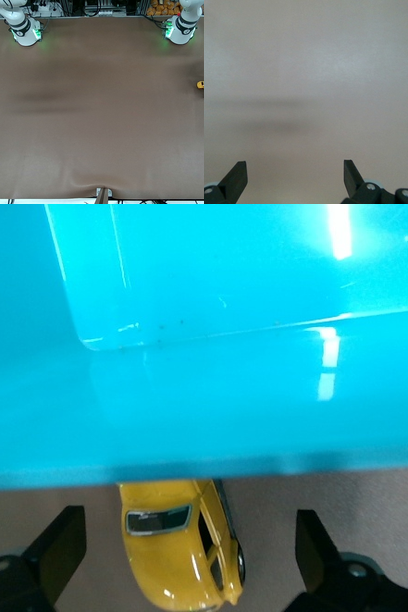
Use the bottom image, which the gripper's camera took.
Estimate how far from the lens the car at 165,575 is. In metres, please. A rough figure will do.
=> About 0.15m
Compared with the jaws, is the car at 165,575 on the left or the right?
=> Left
